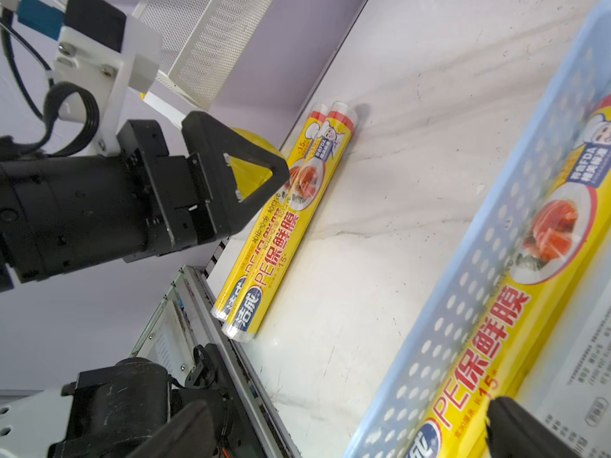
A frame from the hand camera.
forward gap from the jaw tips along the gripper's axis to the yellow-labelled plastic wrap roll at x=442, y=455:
4cm.
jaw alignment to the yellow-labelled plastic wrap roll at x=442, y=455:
6cm to the right; 9cm down.
